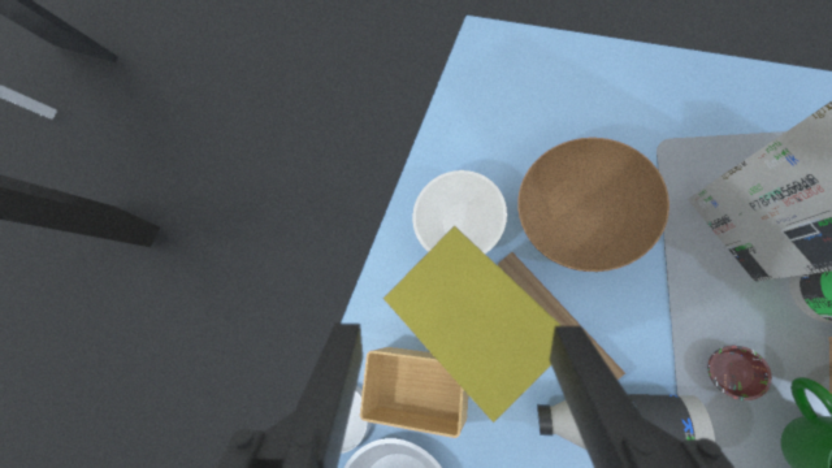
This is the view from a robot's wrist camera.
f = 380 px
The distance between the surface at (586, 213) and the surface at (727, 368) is 0.208 m.
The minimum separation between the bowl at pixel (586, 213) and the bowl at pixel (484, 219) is 0.013 m.
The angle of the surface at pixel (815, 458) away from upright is 2°.
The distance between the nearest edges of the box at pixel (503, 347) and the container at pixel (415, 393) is 0.025 m.
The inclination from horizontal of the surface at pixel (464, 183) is 55°.
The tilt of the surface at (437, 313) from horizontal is 0°.
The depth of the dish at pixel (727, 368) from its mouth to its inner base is 0.014 m.
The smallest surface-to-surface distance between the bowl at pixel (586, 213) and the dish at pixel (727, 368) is 0.116 m.
